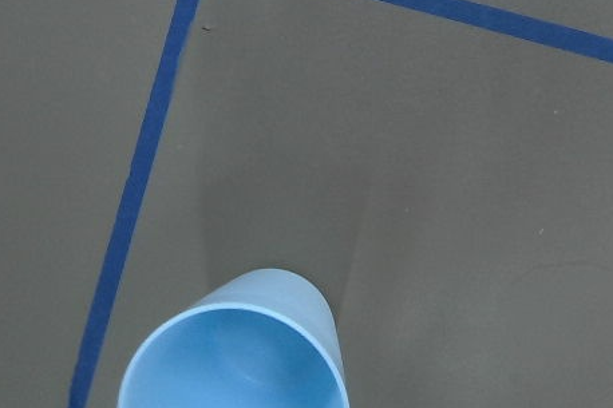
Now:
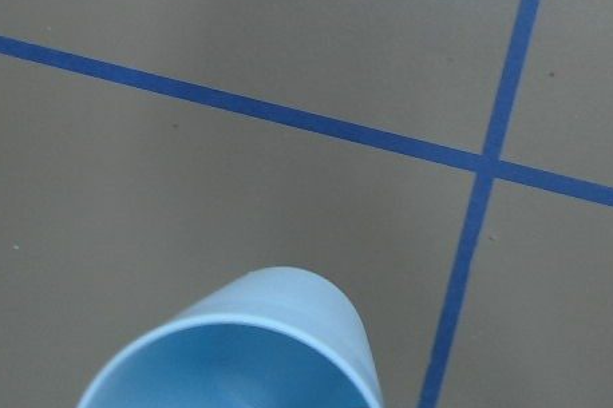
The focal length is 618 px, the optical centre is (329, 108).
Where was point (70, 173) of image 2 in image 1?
out of view
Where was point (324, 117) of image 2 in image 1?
out of view
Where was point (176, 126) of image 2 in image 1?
out of view
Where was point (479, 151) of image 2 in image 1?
out of view
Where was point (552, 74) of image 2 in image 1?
out of view
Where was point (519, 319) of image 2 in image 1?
[235, 125]
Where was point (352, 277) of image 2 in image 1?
[43, 73]
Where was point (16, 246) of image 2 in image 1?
out of view
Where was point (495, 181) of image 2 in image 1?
out of view
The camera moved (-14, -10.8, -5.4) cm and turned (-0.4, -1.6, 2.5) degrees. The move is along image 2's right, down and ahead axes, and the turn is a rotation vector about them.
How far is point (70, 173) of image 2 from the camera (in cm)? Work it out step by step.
In image 1: out of view, so can't triangulate
Depth by eye ≈ 36.1 cm
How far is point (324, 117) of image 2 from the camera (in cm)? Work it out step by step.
In image 1: out of view, so can't triangulate
Depth by eye ≈ 34.6 cm
